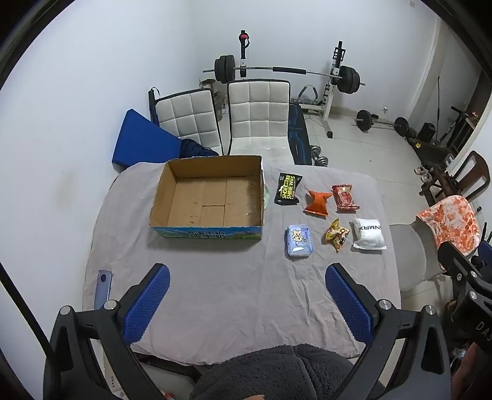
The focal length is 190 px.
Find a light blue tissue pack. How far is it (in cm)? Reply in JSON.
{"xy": [299, 241], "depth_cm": 55.1}
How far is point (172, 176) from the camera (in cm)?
65.7
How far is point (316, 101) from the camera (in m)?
2.009
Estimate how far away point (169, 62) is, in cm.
101.5
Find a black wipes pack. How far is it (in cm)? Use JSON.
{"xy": [287, 189], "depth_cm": 65.2}
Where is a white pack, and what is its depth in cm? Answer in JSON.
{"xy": [369, 234], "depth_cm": 52.1}
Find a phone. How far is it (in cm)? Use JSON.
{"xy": [103, 290], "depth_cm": 47.0}
